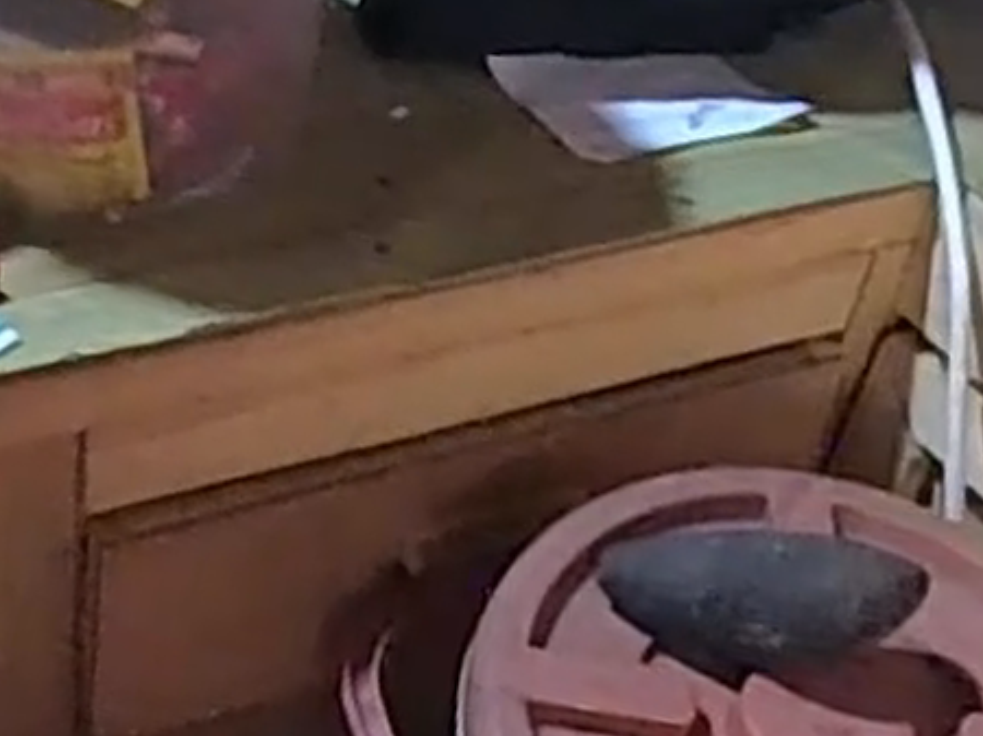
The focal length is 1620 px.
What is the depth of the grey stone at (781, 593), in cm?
64.8
